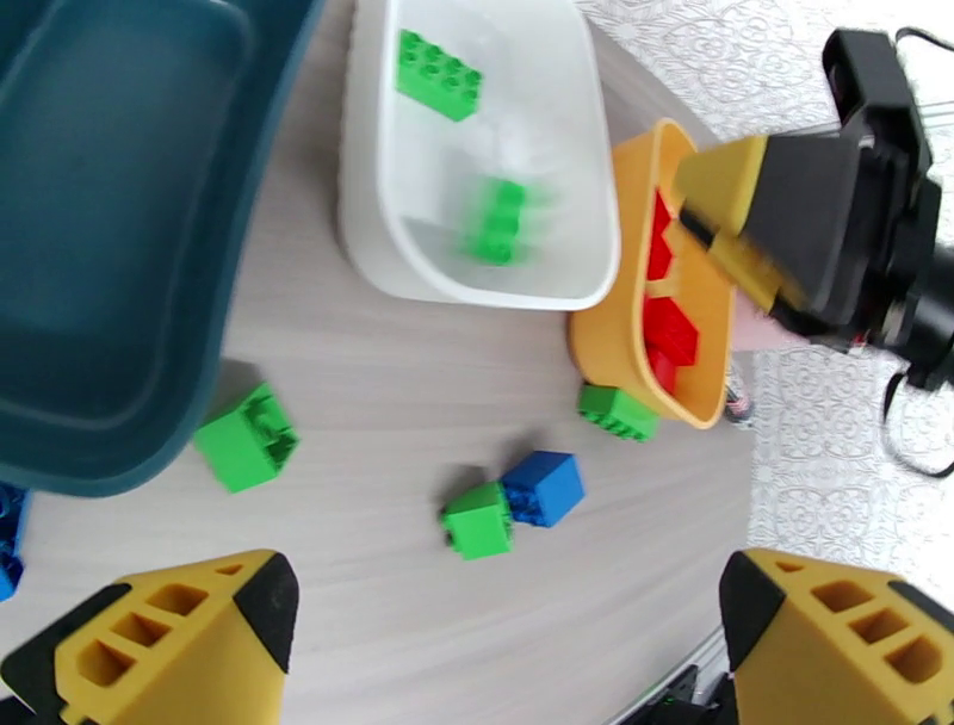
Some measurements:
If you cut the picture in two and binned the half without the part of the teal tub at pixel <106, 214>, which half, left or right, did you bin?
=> right
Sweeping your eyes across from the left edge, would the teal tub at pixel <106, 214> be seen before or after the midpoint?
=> before
